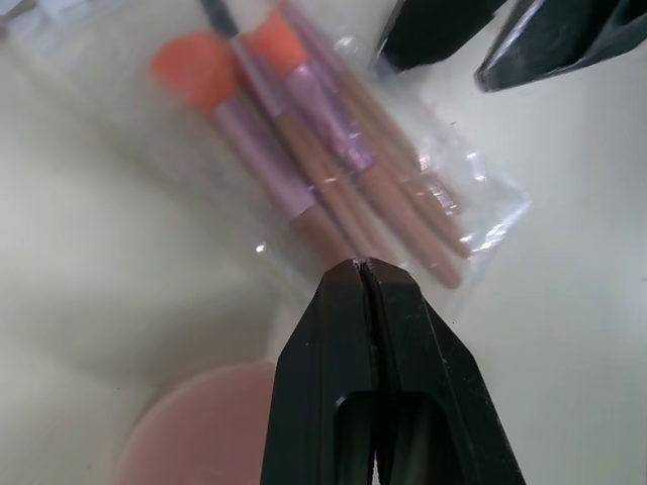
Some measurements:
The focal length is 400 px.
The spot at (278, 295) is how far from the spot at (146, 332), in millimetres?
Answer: 34 millimetres
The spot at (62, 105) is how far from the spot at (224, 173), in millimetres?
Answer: 43 millimetres
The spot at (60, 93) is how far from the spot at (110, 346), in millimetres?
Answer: 65 millimetres
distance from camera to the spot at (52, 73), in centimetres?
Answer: 10.1 centimetres
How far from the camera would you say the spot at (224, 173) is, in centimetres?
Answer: 11.1 centimetres
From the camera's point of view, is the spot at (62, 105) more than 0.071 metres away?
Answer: yep
